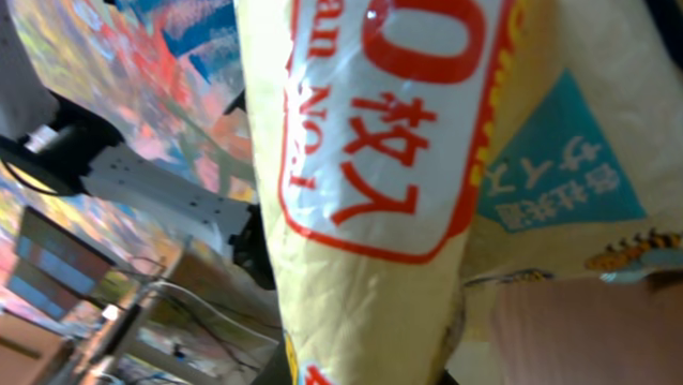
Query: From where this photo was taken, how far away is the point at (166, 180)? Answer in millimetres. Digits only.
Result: 427
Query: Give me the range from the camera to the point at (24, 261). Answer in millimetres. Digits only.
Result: 1750
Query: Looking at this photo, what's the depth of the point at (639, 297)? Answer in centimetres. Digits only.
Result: 24.3
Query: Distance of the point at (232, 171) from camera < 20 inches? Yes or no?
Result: no
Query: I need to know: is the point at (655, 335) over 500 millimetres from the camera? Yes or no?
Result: no
